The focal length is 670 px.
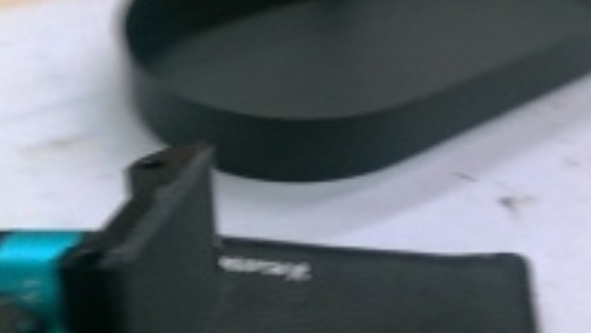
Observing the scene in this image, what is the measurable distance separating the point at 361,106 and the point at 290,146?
0.210ft

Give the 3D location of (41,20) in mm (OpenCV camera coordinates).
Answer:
(-126, -73, 350)

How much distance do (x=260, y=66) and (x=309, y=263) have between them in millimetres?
138

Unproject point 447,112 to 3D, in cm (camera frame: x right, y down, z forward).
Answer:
(6.1, -2.1, 26.3)

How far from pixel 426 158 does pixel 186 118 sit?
0.095 metres

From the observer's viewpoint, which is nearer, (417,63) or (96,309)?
(96,309)

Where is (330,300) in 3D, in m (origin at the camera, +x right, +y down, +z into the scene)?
(0.011, 0.039, 0.195)

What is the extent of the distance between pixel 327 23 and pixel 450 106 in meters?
0.112

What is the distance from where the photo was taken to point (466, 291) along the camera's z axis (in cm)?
19.7

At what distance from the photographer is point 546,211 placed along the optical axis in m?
0.243

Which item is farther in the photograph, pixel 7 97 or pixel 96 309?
pixel 7 97

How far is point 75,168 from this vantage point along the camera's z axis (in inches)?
10.32

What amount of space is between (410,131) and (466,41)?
10.7cm

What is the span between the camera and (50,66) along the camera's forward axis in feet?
1.039

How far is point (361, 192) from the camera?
25.1 cm

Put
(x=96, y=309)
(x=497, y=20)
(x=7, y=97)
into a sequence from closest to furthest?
(x=96, y=309), (x=7, y=97), (x=497, y=20)

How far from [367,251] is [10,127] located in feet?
0.523

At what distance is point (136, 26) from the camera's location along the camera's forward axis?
30.8 cm

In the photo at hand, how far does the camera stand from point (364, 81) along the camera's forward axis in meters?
0.310

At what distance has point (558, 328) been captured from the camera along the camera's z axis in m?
0.202

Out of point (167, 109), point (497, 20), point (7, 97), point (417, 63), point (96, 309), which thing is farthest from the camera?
point (497, 20)

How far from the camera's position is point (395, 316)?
19.1cm
